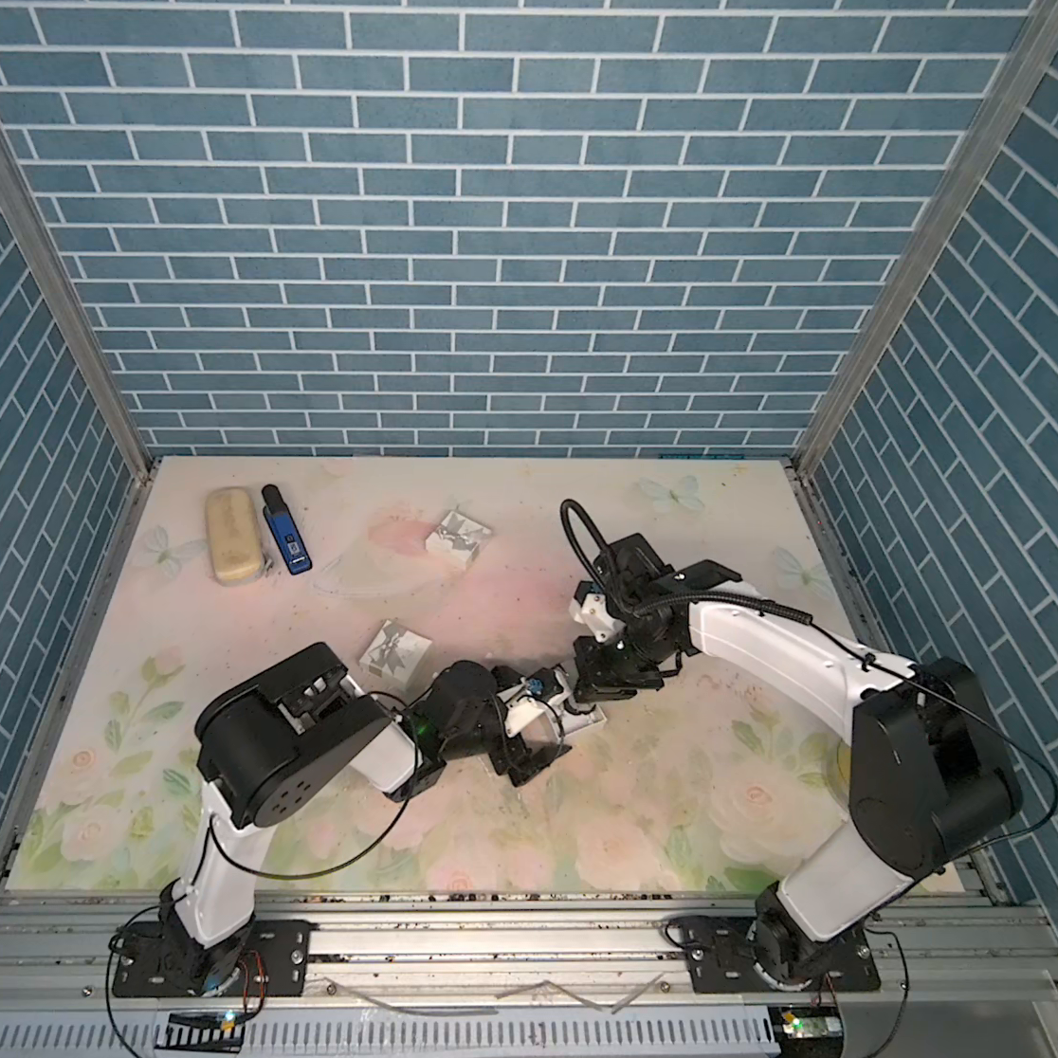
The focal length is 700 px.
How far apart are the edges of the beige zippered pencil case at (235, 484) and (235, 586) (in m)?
0.179
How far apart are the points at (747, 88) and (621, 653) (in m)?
0.671
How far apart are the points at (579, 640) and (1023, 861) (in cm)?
58.1
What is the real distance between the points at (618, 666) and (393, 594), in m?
0.396
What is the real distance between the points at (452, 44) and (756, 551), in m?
0.831
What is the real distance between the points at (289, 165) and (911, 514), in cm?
97.7
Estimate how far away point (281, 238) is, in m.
0.955
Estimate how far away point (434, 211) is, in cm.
92.4
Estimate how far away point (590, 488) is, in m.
1.226
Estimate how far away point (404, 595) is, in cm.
106.0
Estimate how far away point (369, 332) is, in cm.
107.2
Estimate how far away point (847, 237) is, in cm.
95.8
